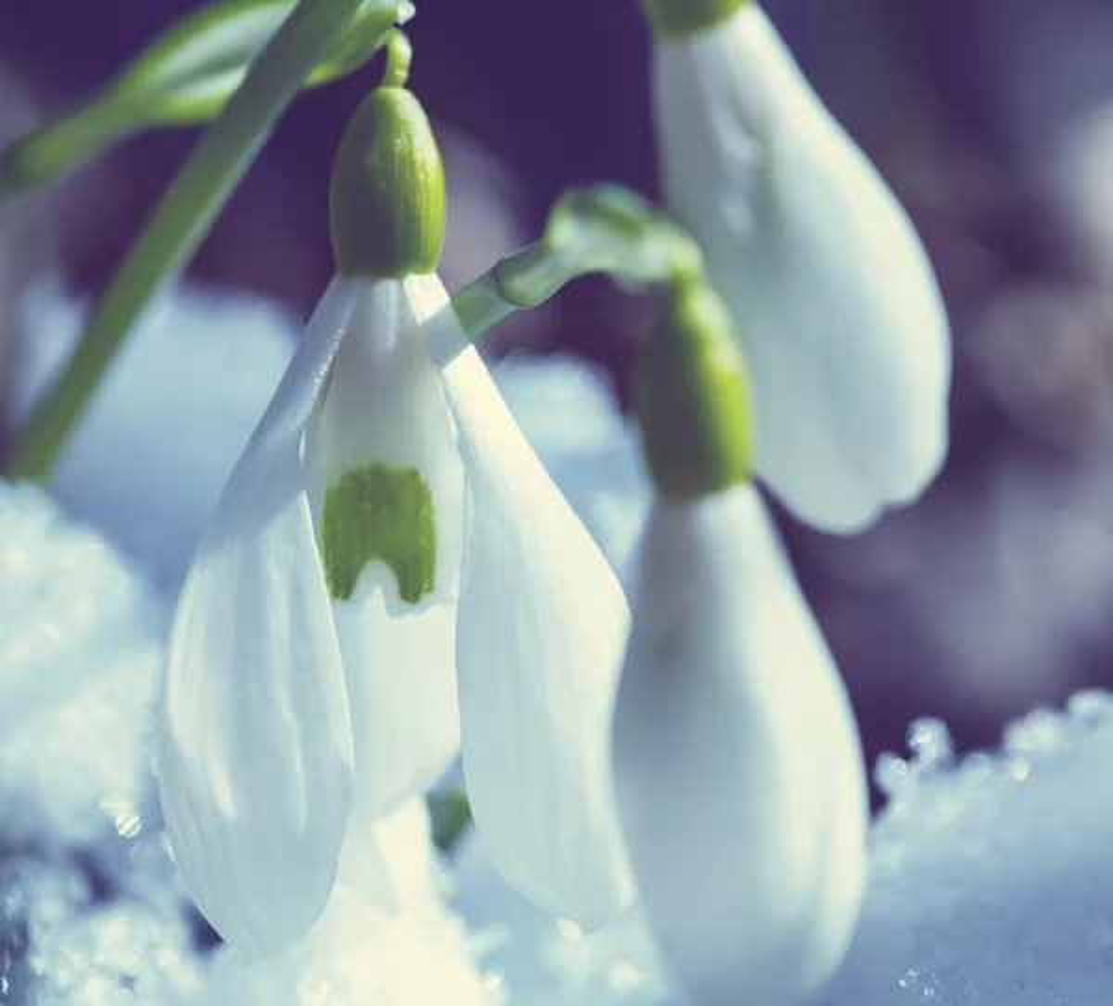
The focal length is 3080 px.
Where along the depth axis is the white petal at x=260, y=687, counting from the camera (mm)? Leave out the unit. 100
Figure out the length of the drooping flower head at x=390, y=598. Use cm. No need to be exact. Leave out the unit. 3
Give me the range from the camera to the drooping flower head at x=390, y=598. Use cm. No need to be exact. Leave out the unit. 11
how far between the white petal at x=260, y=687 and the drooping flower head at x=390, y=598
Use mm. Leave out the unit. 9
